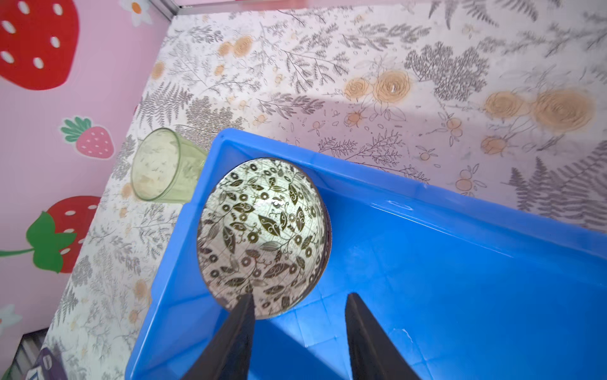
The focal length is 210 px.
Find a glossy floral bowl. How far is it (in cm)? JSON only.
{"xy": [264, 227], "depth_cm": 22.2}
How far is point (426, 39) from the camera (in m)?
0.25
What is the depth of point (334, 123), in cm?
27.3
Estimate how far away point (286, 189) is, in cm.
21.0
